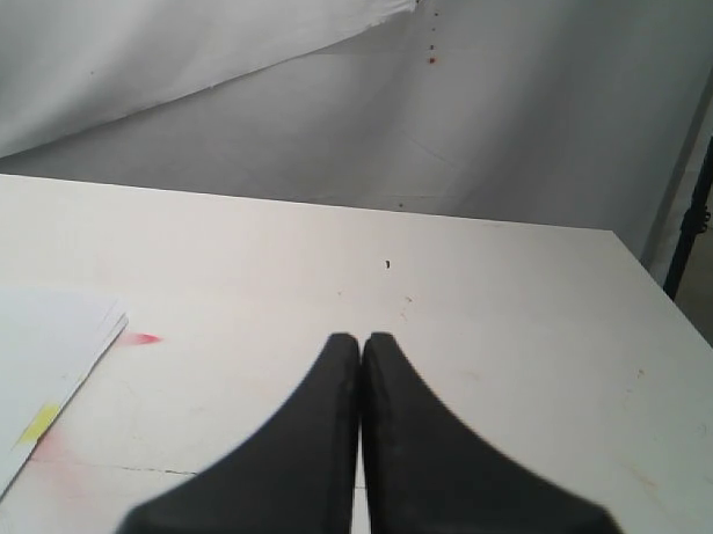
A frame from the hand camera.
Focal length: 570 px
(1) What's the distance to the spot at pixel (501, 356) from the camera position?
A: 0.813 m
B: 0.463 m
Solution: B
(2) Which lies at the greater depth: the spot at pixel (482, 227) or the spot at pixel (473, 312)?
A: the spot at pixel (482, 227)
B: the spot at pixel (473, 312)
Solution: A
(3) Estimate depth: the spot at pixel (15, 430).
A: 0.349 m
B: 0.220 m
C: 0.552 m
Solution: A
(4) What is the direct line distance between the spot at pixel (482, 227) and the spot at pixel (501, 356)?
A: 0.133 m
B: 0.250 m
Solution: B
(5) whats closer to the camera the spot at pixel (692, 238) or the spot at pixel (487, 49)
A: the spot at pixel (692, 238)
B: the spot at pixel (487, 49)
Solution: B
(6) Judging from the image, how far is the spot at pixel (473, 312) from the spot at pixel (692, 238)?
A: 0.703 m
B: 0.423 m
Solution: A
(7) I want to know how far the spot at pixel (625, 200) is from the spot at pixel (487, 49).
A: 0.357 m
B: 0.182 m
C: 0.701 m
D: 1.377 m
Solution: A
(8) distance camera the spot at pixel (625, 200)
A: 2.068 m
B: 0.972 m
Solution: B
